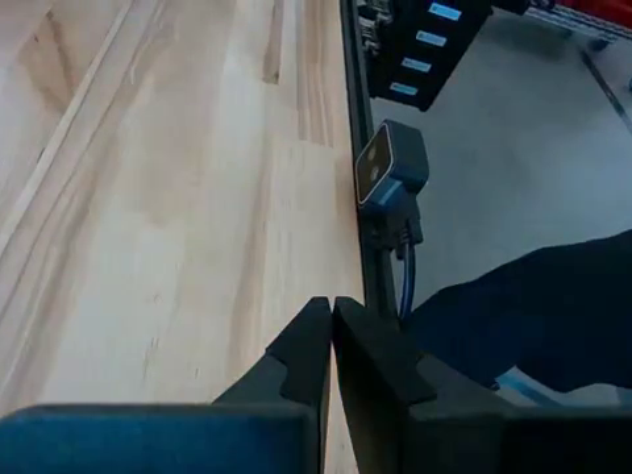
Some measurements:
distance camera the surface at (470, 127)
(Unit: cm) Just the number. 184.9
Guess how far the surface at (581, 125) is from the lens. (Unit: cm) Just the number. 218.8
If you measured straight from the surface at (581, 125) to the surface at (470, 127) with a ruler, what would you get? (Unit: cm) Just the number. 75.3
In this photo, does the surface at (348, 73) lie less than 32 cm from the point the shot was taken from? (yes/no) No
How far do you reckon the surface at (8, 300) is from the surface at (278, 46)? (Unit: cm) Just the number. 31.2
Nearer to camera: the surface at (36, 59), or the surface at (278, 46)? surface at (36, 59)
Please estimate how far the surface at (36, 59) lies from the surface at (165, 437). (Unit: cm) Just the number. 34.9
